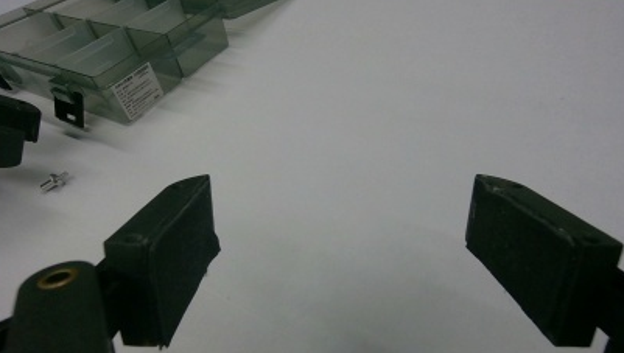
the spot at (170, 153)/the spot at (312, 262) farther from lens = the spot at (170, 153)
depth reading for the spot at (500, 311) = 0.139 m
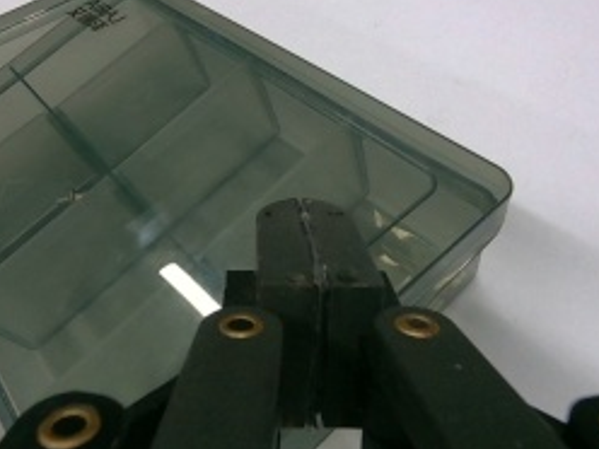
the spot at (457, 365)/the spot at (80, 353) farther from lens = the spot at (80, 353)
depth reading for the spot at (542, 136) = 0.189 m
